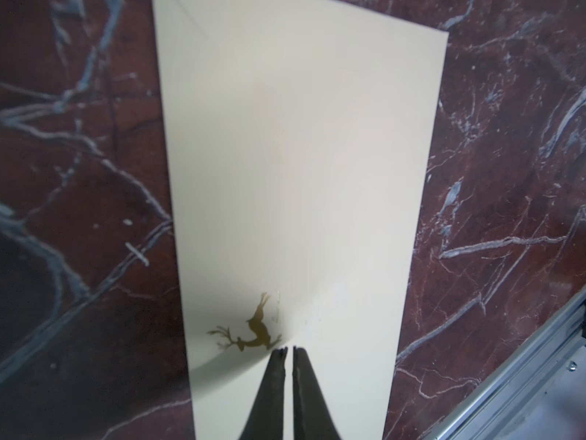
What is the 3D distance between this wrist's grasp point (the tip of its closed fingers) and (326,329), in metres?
0.03

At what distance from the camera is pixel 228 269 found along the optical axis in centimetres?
9.1

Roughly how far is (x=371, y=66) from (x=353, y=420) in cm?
17.2

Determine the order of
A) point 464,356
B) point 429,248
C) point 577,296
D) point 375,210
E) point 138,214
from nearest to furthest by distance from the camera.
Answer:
point 138,214
point 375,210
point 429,248
point 464,356
point 577,296

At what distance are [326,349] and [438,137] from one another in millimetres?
109

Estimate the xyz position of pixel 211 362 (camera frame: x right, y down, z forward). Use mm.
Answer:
(-33, 53, 98)

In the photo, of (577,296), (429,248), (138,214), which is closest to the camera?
(138,214)

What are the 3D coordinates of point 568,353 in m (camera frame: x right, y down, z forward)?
(0.279, 0.127, 0.256)

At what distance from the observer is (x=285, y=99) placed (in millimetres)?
83

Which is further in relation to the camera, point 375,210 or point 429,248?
point 429,248

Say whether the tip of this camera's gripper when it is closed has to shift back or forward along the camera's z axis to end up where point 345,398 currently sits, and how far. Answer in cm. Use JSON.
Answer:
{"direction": "forward", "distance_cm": 4.2}

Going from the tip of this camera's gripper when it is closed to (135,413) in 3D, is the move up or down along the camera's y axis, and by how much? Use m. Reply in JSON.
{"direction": "down", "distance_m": 0.017}

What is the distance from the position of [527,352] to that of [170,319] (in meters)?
0.29

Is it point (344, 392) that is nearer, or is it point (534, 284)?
point (344, 392)

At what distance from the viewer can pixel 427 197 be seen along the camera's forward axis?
0.12 meters

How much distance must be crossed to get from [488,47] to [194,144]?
138 mm

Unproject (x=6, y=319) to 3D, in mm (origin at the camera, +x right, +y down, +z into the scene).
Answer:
(-81, 26, 68)

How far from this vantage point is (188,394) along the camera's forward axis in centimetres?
9.7

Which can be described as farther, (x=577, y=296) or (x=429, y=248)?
(x=577, y=296)

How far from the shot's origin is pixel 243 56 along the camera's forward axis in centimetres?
7.5

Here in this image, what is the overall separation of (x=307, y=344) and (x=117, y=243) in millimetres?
88

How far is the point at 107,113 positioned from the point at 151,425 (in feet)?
0.35

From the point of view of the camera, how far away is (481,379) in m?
0.20

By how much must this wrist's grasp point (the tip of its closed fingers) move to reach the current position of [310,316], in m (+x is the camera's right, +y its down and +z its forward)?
(0.010, -0.009, 0.018)

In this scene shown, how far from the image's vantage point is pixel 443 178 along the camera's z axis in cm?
12.5

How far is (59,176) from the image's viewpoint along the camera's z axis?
0.213 ft

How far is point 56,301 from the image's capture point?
7.2cm
